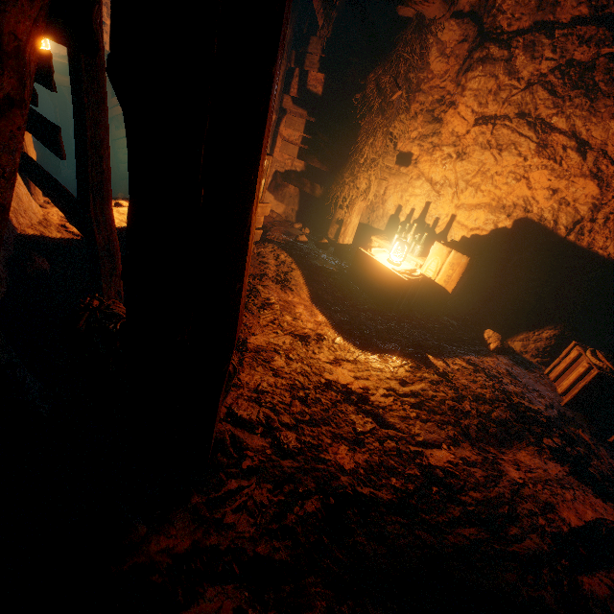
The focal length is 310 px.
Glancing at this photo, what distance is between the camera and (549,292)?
445 centimetres

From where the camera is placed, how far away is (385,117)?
481 cm

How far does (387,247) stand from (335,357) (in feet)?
8.92

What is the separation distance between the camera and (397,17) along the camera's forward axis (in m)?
4.35

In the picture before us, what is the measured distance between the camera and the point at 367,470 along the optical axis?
2.42 m

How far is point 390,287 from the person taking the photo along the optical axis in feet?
15.2

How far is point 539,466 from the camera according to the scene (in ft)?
9.41

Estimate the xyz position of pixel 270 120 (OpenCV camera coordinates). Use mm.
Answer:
(-137, -693, 1141)

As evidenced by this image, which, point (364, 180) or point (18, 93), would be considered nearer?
point (18, 93)

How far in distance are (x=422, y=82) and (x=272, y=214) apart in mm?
3554

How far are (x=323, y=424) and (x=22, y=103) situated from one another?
8.94 ft

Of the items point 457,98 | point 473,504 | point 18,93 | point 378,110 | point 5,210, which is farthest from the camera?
point 378,110

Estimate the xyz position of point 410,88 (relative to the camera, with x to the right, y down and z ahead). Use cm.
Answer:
(164, -347, 488)

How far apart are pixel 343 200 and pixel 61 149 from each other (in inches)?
160

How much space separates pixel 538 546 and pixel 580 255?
377cm

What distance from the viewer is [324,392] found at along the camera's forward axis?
2.98 m

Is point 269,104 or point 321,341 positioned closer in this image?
point 269,104

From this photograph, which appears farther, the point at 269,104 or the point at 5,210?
the point at 5,210

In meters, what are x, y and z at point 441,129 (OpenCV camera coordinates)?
(2.08, -2.73, 4.73)

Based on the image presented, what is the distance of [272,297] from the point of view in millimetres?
4145

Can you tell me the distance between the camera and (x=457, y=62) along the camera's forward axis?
4.41 meters

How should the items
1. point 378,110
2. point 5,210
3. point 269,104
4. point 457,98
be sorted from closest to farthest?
point 269,104 → point 5,210 → point 457,98 → point 378,110

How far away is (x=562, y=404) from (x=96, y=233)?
5380mm
